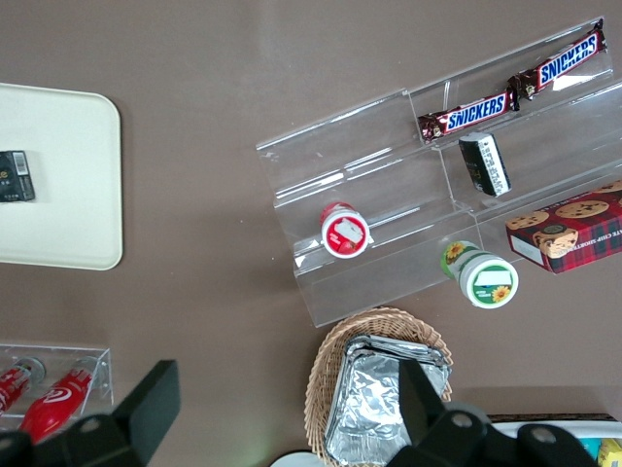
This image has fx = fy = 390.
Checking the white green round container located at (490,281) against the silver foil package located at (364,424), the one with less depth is the white green round container.
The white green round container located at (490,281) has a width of five centimetres.
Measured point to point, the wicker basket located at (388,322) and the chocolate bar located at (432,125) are thirty centimetres apart.
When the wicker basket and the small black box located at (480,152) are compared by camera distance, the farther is the wicker basket.
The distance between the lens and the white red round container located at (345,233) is forty-one centimetres.
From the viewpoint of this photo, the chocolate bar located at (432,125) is fifty centimetres away.
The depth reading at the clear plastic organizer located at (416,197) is fifty-seven centimetres.
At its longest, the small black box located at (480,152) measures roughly eight centimetres.
